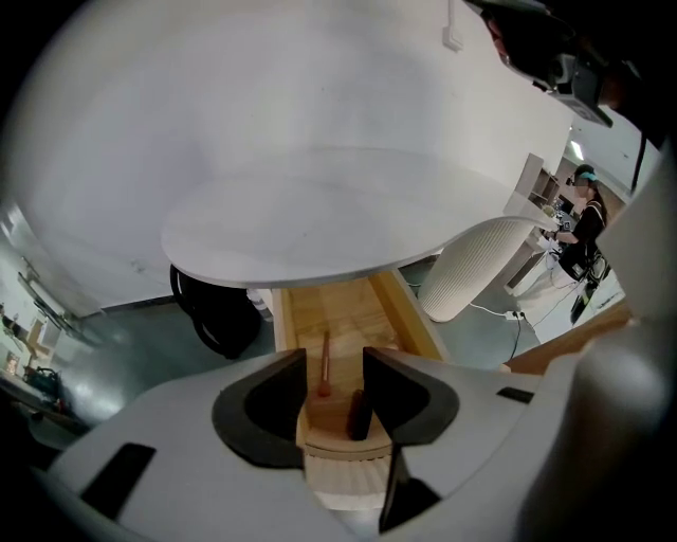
1. Give me the direct distance from the point at [222, 355] to the round white table at [318, 228]. Reply in plain English.
96.6 centimeters or so.
2. Guess how far the point at [388, 208] is from the lens. Reply in plain English.
The camera is 17.1 centimeters from the point at [388, 208].
3. Compute the depth of the pulled-out drawer at [407, 312] in camera coordinates. Reply in plain English.
About 25.0 centimeters.
4. How far back from the lens is the point at [417, 312]? Reply in plain English.
It's roughly 22.6 centimeters from the lens.
5. Is the point at [222, 355] or the round white table at [318, 228] the nearer one? Reply in plain English.
The round white table at [318, 228] is nearer the lens.
6. Range to the thin red stick at [325, 365]? Reply in plain English.
It's roughly 27.5 centimeters from the lens.
